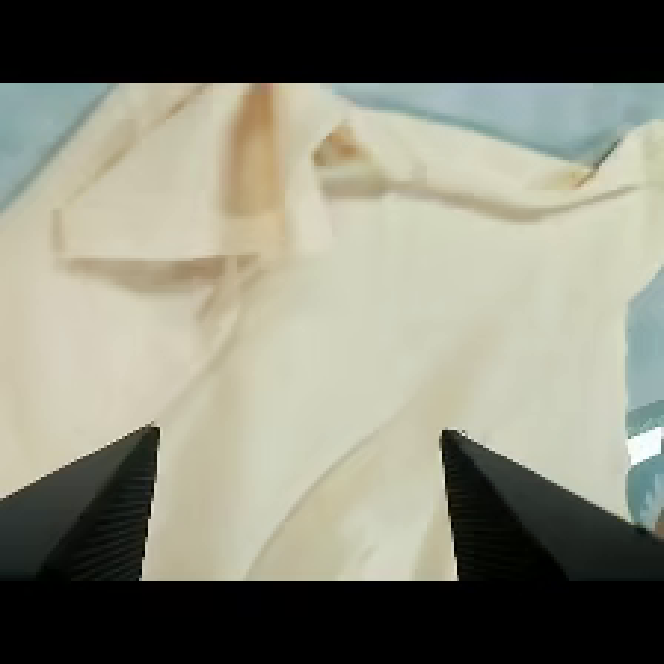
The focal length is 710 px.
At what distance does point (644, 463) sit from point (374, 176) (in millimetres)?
419

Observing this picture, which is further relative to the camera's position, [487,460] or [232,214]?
[232,214]

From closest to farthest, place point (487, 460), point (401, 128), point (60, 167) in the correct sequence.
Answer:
point (487, 460) < point (60, 167) < point (401, 128)

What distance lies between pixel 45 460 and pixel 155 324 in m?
0.071

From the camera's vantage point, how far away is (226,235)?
325 mm

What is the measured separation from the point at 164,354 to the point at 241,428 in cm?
5.7

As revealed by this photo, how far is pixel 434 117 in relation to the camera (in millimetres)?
414

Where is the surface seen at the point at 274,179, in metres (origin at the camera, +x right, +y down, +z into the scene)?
(-0.017, -0.078, 0.339)

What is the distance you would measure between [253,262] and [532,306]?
242 millimetres

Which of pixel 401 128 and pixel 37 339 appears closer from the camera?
pixel 37 339

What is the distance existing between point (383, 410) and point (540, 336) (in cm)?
16.3

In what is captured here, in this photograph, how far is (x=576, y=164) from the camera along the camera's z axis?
1.695 ft

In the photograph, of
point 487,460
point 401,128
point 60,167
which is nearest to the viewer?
point 487,460

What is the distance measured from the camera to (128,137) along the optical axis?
0.290 metres

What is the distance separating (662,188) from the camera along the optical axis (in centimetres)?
61.0

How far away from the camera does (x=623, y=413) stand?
0.603m

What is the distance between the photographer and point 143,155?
29.4 cm

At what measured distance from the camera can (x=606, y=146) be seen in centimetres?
54.1

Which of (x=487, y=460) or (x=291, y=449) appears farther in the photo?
(x=291, y=449)

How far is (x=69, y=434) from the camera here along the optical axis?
0.943 feet

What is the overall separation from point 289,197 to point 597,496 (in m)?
0.402

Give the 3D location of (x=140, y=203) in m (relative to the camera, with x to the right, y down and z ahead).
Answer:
(-0.070, -0.058, 0.296)

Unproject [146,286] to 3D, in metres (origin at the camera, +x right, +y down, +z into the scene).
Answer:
(-0.069, -0.024, 0.302)
